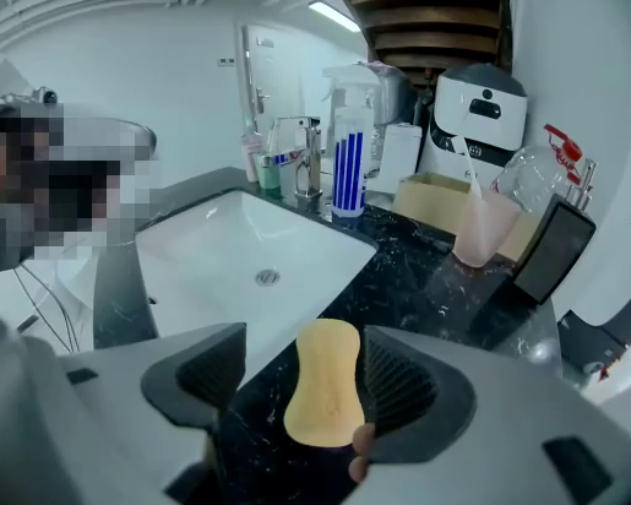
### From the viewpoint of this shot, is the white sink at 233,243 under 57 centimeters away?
Yes.

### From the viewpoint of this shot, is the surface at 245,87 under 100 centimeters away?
No.

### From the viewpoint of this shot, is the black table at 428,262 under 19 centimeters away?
No.

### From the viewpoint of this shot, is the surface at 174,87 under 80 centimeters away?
No.

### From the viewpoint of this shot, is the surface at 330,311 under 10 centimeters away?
No.

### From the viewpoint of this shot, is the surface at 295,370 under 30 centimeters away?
Yes.

